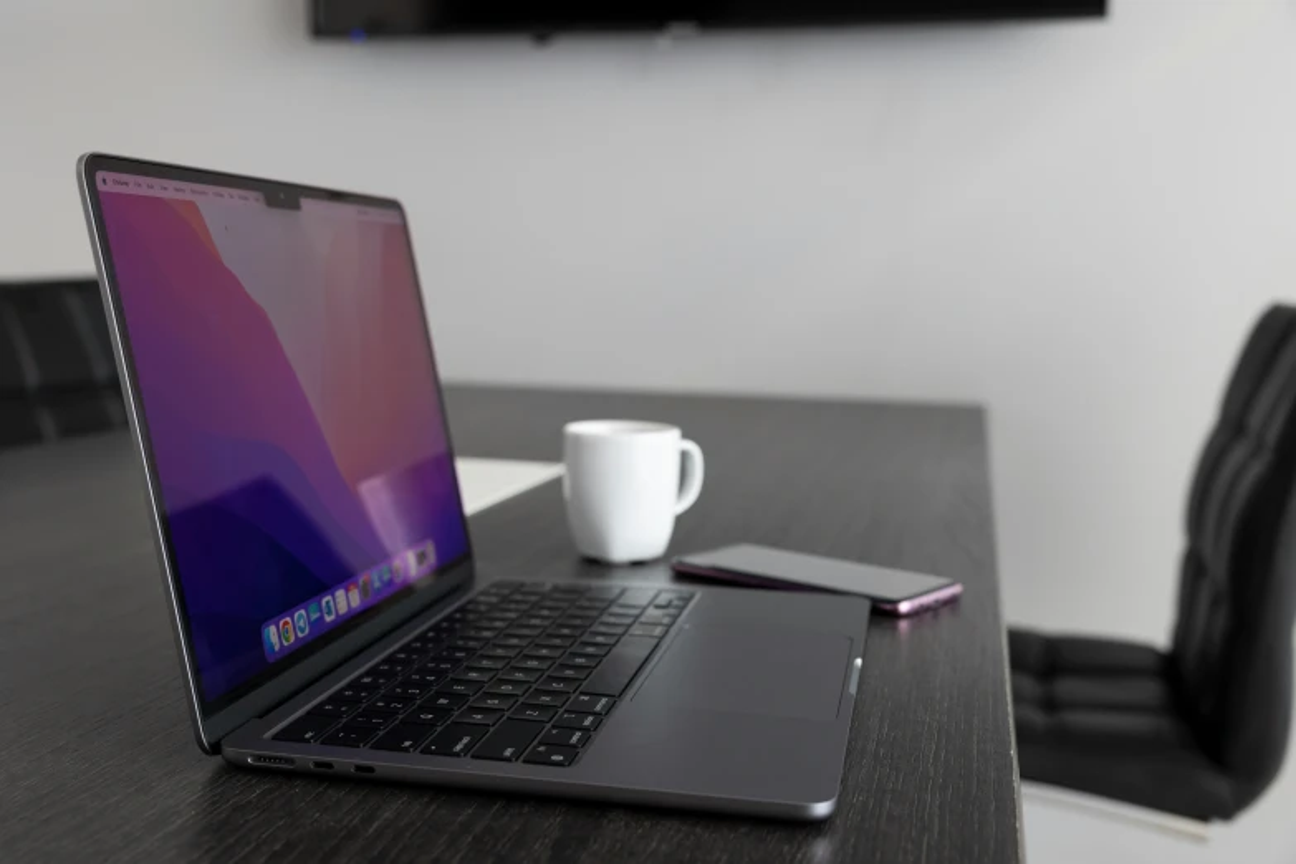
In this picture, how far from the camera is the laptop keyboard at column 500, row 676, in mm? 787 mm
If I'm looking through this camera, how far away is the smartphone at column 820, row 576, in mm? 970 mm
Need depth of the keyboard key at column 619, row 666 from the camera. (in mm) 806 mm
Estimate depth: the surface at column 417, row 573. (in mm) 914 mm
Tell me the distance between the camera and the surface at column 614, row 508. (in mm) 1009 mm
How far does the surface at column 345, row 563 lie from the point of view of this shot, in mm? 847 mm
